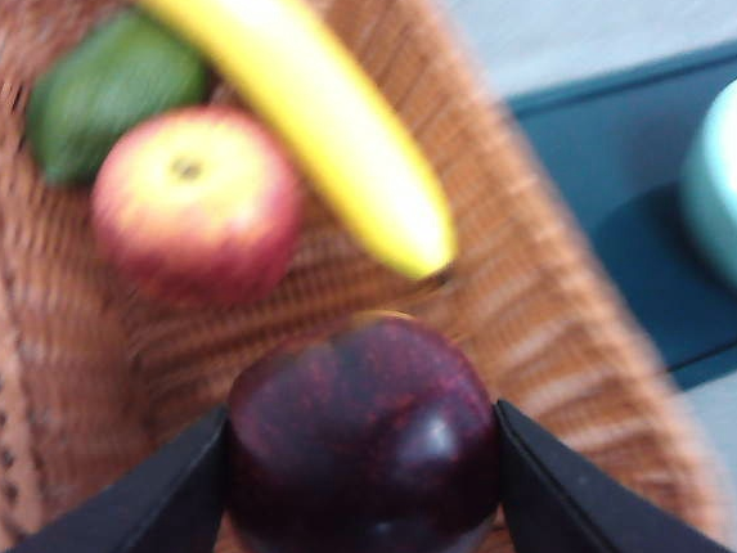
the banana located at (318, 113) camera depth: 223 millimeters
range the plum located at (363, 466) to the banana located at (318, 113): 160 millimeters
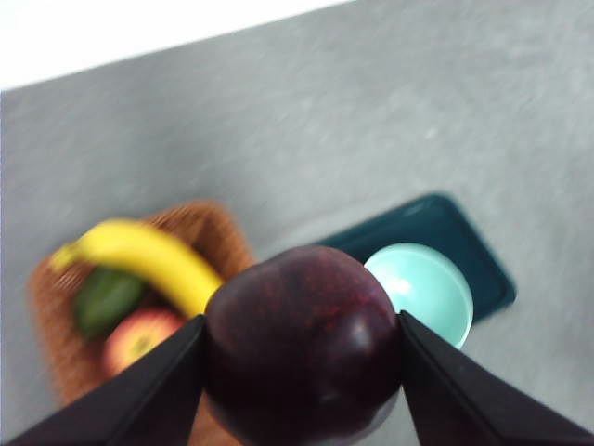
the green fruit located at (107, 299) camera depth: 387 millimeters
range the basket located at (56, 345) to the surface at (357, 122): 442 millimeters
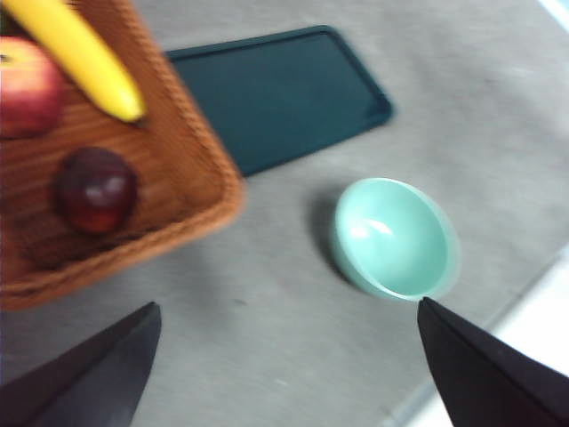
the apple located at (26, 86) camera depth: 292 millimeters
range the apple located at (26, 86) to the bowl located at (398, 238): 359 millimeters
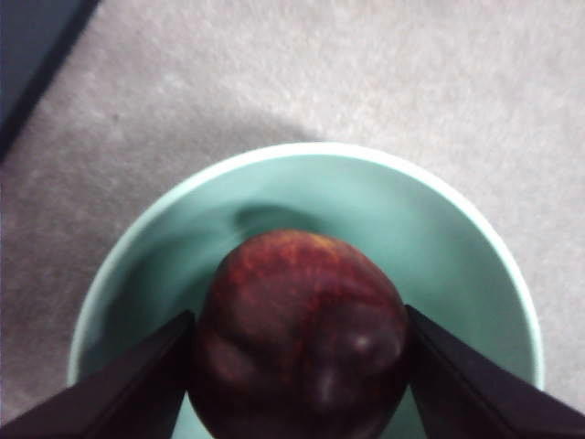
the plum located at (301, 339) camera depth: 91 millimeters
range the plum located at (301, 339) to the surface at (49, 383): 117 millimeters
